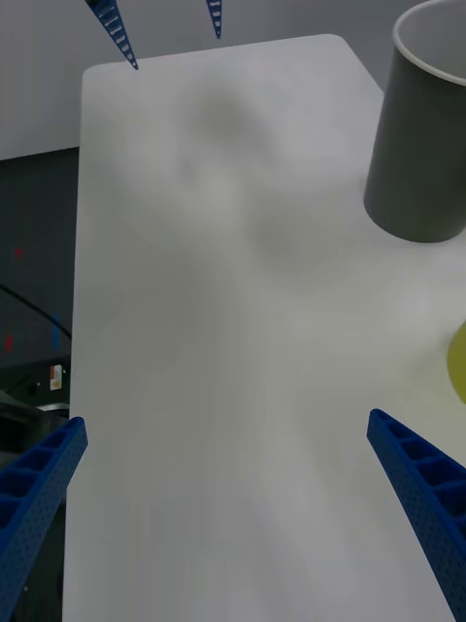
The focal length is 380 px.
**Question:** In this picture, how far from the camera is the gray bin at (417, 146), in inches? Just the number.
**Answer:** 17.2

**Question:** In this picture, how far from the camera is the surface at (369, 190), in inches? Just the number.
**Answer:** 22.3

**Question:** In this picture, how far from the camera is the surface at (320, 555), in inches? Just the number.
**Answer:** 13.9

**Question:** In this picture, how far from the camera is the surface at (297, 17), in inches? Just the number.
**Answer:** 64.3

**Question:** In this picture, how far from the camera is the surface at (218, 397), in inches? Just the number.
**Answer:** 17.2

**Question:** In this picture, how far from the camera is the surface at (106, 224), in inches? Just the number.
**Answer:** 22.6

